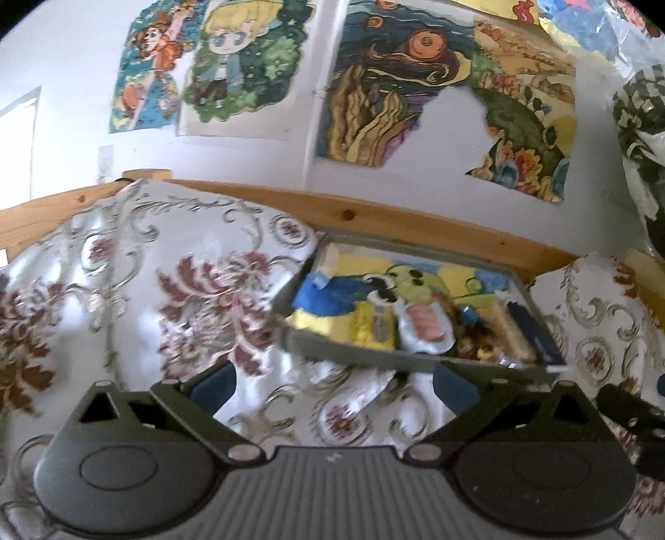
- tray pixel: x=353, y=357
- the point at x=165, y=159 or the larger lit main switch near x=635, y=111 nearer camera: not visible
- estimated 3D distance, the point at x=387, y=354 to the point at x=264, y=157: 44.9 cm
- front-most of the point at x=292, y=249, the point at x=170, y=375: the point at x=170, y=375
